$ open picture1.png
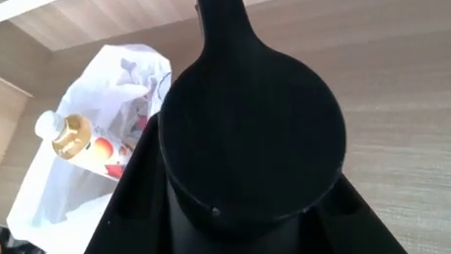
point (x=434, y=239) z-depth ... 33.4 cm
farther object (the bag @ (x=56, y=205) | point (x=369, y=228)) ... the bag @ (x=56, y=205)
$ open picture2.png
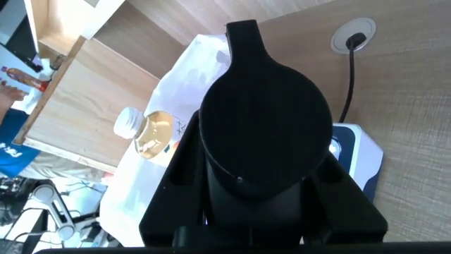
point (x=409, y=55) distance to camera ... 24.5 cm
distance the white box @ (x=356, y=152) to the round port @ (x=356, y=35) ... 19.8 cm
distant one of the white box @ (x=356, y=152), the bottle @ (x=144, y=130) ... the bottle
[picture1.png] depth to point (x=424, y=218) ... 34.5 cm
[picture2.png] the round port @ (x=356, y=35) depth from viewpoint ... 30.3 cm
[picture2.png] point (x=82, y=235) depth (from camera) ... 167.4 cm
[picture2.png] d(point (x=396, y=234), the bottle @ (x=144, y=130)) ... 28.0 cm
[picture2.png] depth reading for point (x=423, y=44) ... 24.1 cm
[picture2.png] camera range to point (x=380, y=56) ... 26.9 cm
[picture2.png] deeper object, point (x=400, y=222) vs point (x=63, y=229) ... point (x=63, y=229)
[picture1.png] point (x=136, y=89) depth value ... 49.9 cm
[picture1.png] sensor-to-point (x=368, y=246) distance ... 7.8 cm
